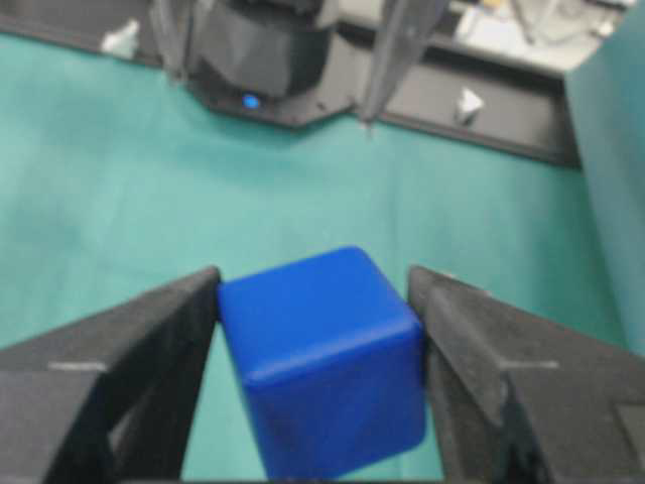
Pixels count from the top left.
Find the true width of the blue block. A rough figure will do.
about 35 millimeters
